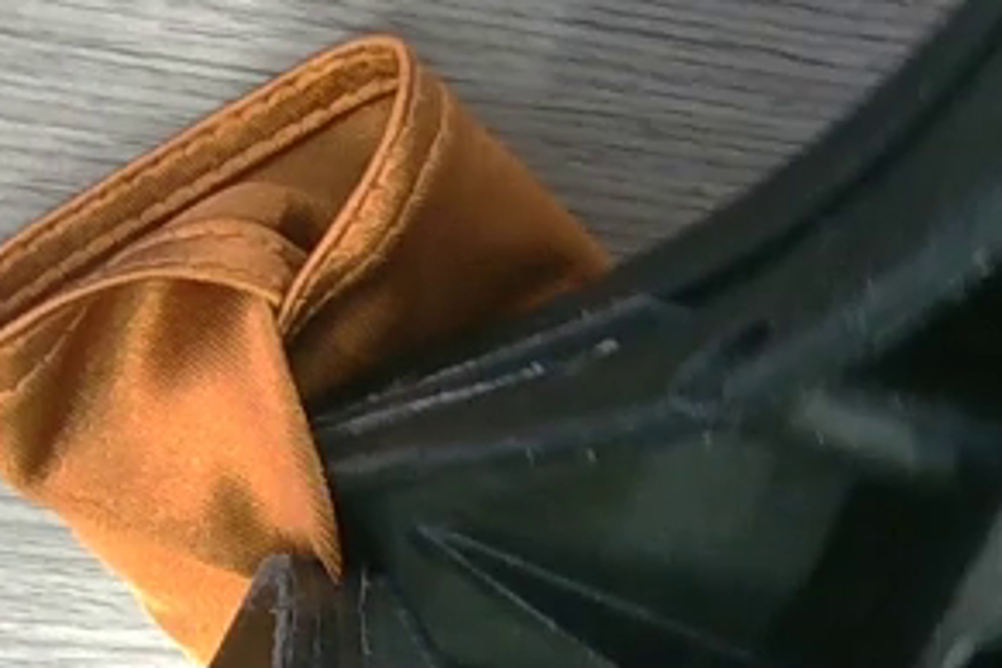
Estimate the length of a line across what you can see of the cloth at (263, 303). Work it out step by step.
Physical span: about 6.3 cm
Edges: (56, 511), (460, 107)
Span in pixels = sqrt((460 - 56)^2 + (511 - 107)^2) = 571 px
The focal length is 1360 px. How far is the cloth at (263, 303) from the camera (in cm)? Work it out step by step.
Distance from the camera = focal length * physical span / span in pixels = 1360 * 6.3 / 571 = 15.0 cm
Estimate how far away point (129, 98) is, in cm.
15.7
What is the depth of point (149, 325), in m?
0.14
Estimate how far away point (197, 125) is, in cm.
15.3
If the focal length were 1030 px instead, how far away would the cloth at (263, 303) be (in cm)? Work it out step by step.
Distance from the camera = focal length * physical span / span in pixels = 1030 * 6.3 / 571 = 11.4 cm
